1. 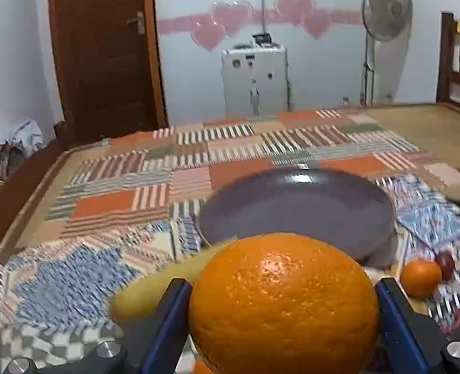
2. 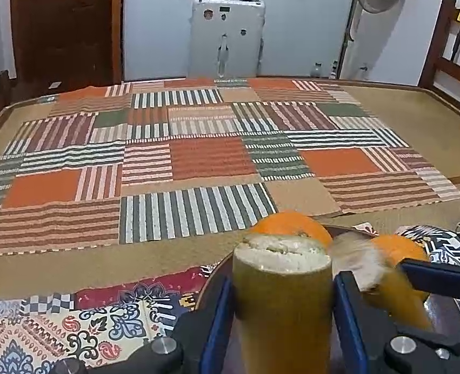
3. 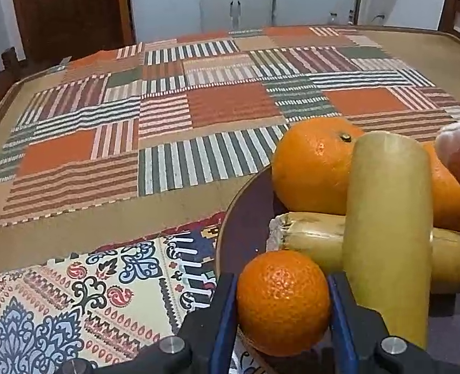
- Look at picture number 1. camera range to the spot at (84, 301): 274 millimetres
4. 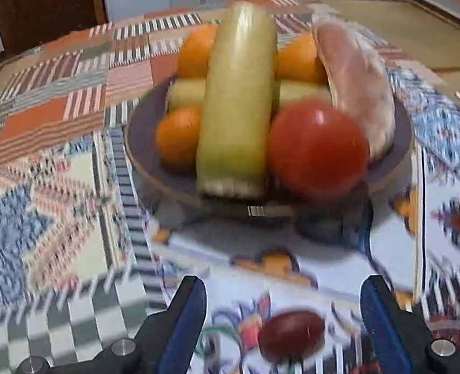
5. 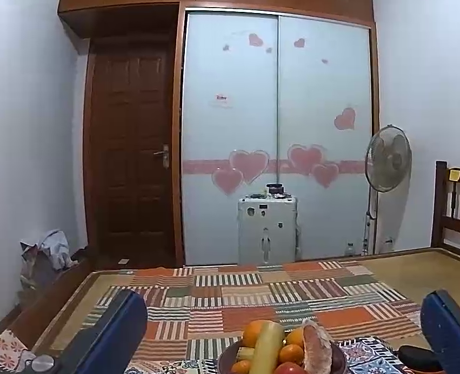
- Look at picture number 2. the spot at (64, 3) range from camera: 1961 millimetres
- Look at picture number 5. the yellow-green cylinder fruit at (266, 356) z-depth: 410 millimetres
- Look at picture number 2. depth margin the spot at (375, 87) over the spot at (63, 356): 1136 millimetres
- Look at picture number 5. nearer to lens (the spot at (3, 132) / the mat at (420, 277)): the mat at (420, 277)
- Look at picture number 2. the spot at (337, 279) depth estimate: 109 millimetres
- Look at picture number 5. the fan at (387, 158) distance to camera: 1906 millimetres
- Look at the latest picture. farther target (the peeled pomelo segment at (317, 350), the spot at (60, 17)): the spot at (60, 17)
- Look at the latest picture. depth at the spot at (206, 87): 2332 millimetres
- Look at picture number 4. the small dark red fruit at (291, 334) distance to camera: 121 millimetres
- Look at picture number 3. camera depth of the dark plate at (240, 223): 190 millimetres
